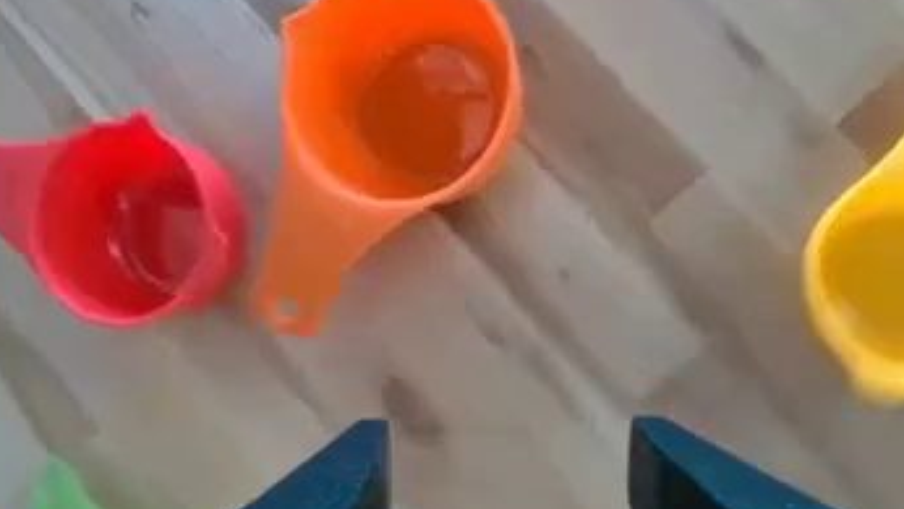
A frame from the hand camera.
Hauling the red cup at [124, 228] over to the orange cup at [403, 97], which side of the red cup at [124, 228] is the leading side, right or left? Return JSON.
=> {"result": "right"}
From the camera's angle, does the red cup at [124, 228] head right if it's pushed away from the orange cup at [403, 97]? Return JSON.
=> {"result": "no"}
